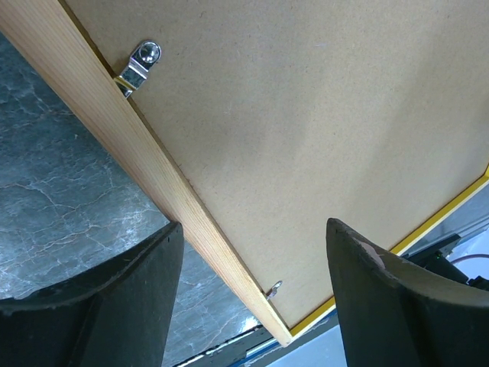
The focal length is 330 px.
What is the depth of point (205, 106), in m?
0.136
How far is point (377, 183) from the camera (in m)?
0.263
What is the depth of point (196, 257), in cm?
20.7
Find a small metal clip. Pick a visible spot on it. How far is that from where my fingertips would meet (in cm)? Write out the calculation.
Where the fingertips would meet: pixel (253, 226), depth ≈ 14.9 cm
Small metal clip: pixel (145, 56), depth ≈ 11.1 cm
Ahead = object depth - fingertip depth = 11.1 - 14.9 = -3.8 cm
Right of the fingertips ≈ -3.6 cm
Down from the fingertips ≈ -6.2 cm
Distance = √(ahead² + right² + down²) = √((-3.8)² + (-3.6)² + (-6.2)²) = 8.1 cm
